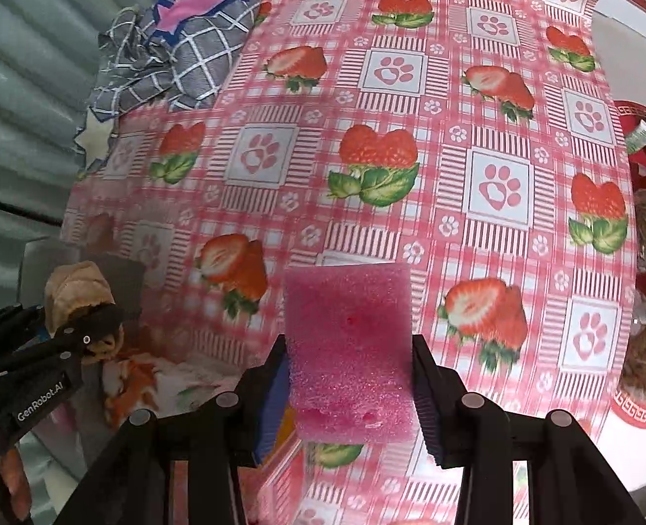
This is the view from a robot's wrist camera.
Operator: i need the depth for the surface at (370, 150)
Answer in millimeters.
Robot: The distance between the lens and the surface at (370, 150) is 275 millimeters.
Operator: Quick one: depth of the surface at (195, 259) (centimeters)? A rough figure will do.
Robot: Seen from the camera, the surface at (195, 259) lies at a depth of 30 centimeters.
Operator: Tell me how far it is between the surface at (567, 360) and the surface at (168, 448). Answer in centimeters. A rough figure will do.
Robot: The Euclidean distance from the surface at (567, 360) to the surface at (168, 448) measures 30 centimeters.
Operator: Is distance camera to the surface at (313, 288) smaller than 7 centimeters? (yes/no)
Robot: no
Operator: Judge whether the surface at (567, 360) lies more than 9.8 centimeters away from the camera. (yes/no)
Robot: yes
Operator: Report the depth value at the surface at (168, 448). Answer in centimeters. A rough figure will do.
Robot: From where the picture was taken, the surface at (168, 448) is about 6 centimeters away.
